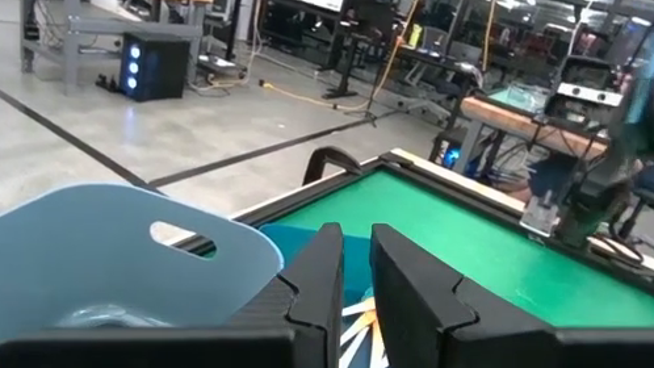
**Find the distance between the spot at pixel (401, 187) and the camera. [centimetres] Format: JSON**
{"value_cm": 81.6}

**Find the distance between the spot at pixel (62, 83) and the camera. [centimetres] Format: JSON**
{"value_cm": 290.6}

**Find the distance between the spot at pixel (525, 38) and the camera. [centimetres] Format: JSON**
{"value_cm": 418.3}

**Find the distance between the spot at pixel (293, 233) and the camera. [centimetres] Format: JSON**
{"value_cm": 47.2}

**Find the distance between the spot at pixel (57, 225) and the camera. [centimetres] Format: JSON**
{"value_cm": 30.5}

